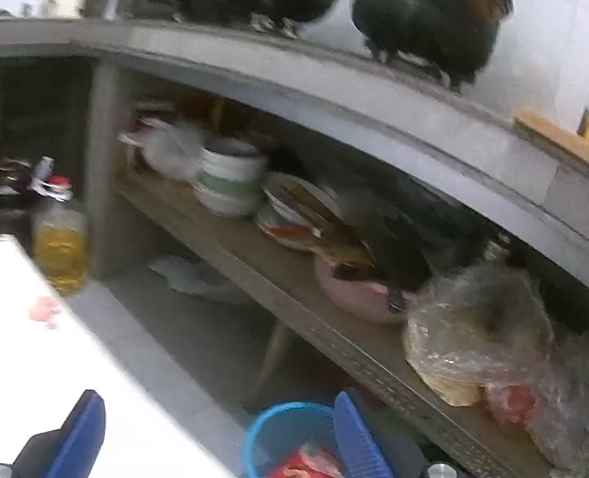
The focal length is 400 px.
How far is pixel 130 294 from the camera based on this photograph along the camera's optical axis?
1.141m

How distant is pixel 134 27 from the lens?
725 millimetres

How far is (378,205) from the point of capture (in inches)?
35.43

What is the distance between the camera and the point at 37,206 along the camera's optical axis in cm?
95.4

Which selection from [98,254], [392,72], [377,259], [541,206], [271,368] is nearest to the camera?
[541,206]

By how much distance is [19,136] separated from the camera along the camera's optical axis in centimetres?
117.0

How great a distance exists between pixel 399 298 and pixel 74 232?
0.884m

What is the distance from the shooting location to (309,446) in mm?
715

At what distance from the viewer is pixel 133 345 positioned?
96.0 centimetres

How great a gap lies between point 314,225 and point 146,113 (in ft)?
1.884

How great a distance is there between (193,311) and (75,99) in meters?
0.929

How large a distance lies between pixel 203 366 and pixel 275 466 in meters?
0.352

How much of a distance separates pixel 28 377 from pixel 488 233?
89.1cm

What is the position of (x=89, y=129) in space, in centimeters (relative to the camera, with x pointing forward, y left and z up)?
(99.5, 55.5, 32.5)

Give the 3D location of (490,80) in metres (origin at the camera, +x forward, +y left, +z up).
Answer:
(0.690, -0.399, 0.321)

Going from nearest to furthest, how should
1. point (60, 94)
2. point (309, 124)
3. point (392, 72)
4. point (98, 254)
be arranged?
1. point (392, 72)
2. point (309, 124)
3. point (98, 254)
4. point (60, 94)

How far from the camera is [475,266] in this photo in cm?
56.9

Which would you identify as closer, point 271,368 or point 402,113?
point 402,113

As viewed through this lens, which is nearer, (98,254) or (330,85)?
(330,85)

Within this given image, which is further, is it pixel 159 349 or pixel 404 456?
pixel 159 349

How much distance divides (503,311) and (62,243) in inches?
41.91

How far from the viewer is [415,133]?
449 millimetres

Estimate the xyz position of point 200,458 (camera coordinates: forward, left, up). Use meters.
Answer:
(0.267, 0.068, -0.167)
